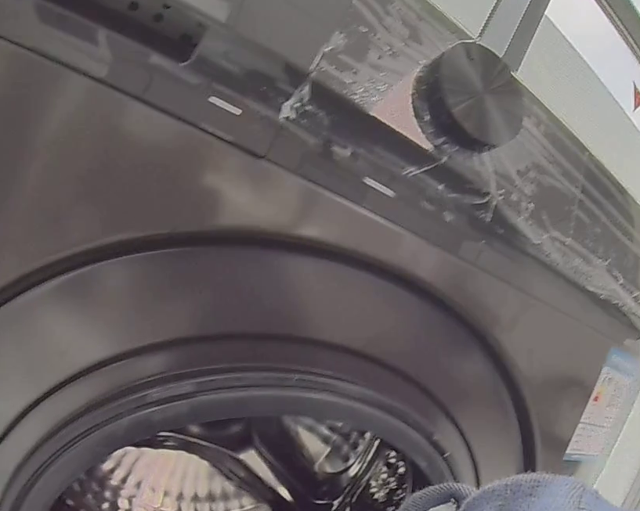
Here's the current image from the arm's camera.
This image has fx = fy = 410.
does pixel 403,219 sit further than 310 mm away from the lens
Nope

What's the z-distance of pixel 279,446 from the camera? Tell me briefly.
About 519 mm.

I'm trying to figure out if pixel 605,145 or pixel 261,103 is closer to the camera. Which? Answer in a sentence.
Pixel 261,103 is closer.

Estimate how far pixel 234,435 lies from pixel 261,103 in the physical scene. Answer in a sentence.
The distance is about 439 mm.

Need depth of pixel 587,66 from the camera. Tell me briefly.
Around 1165 mm.

Tell me the distance from the viewpoint to pixel 234,435. Tell me briefly.
499 mm, roughly.

Less than 800 mm between the lens and pixel 580,69?
Nope

What's the straight distance from pixel 605,145 over to pixel 403,219? Tell me briefly.
About 1504 mm.

